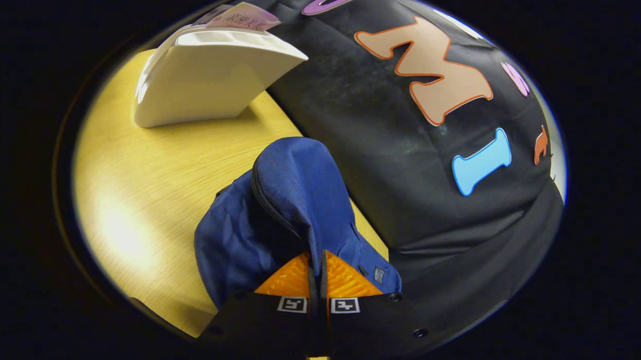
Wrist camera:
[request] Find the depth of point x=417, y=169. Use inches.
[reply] 17.2 inches
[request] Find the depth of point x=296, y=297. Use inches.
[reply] 2.4 inches
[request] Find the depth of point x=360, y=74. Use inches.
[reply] 14.2 inches
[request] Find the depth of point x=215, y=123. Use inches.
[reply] 9.3 inches
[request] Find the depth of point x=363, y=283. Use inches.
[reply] 3.2 inches
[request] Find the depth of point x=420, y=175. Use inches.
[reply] 17.4 inches
